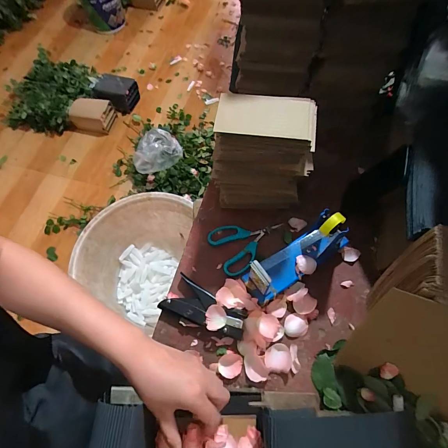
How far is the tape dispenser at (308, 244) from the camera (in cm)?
50.5
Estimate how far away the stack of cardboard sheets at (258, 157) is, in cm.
54.3
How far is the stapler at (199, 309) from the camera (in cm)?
52.5
